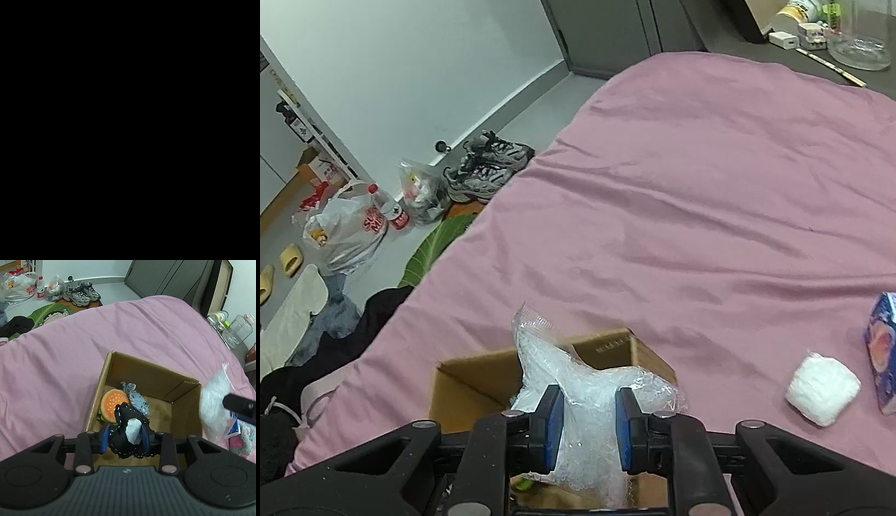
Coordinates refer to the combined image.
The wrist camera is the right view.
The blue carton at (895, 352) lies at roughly 21 centimetres from the camera.
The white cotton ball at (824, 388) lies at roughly 23 centimetres from the camera.
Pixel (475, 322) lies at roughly 41 centimetres from the camera.
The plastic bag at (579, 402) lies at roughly 13 centimetres from the camera.
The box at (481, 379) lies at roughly 30 centimetres from the camera.
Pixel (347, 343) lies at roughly 104 centimetres from the camera.
